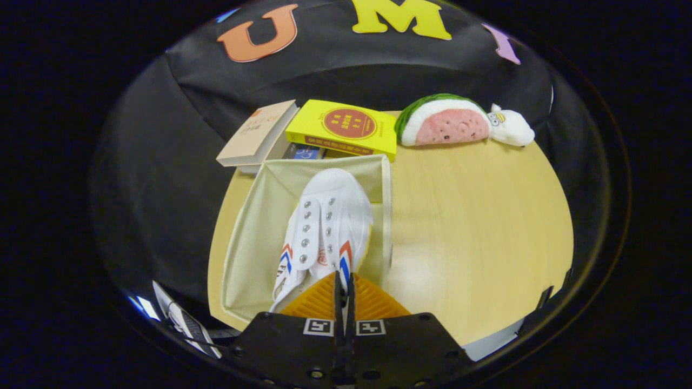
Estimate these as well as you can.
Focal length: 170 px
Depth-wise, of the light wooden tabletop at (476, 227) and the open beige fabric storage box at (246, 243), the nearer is the open beige fabric storage box.
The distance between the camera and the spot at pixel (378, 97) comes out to 53 cm.
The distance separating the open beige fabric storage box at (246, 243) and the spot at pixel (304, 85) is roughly 60 cm.
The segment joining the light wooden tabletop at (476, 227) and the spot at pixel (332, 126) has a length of 39 cm.
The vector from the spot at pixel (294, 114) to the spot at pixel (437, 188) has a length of 44 cm.
